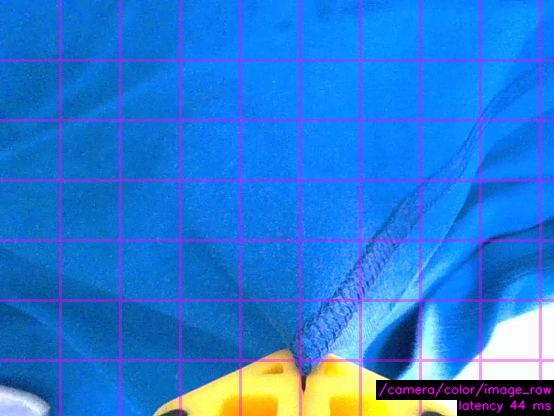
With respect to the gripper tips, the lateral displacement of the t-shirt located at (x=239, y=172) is 2 cm to the left.
